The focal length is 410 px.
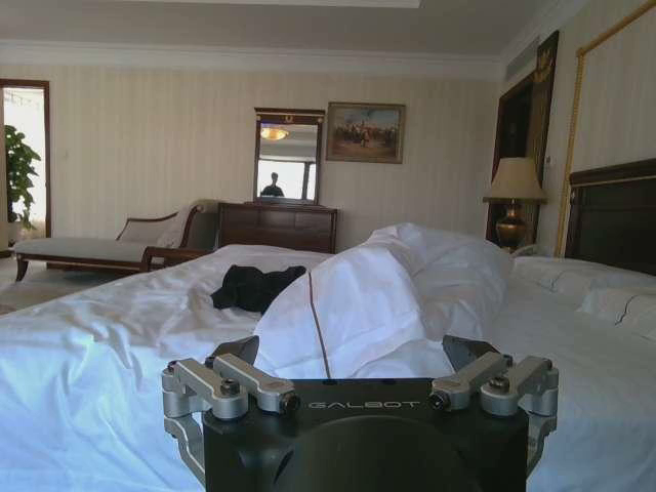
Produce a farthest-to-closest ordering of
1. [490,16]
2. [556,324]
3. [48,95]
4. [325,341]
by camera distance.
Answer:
[48,95], [490,16], [556,324], [325,341]

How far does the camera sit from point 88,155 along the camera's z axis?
14.316ft

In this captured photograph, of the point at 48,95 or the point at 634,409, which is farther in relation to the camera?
the point at 48,95

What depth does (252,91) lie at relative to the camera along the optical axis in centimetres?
417.9

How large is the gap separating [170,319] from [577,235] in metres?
2.34

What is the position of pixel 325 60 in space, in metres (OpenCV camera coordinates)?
(-0.043, -1.946, 4.095)

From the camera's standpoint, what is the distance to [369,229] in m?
4.24

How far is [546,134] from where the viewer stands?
9.600 feet

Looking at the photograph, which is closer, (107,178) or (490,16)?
(490,16)

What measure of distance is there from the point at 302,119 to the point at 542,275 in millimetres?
2934

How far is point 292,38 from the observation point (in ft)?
12.45

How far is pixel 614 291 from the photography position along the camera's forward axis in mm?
1326

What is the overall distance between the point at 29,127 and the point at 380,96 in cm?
394.8

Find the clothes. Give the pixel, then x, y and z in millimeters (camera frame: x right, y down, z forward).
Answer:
(256, 286), at (-200, 95, 1109)

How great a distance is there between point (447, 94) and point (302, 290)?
387.6 centimetres

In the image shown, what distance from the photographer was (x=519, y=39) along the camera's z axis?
3.49 meters

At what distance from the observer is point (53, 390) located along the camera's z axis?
0.70 m

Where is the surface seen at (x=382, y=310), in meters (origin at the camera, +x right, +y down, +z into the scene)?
(0.085, 0.094, 0.649)
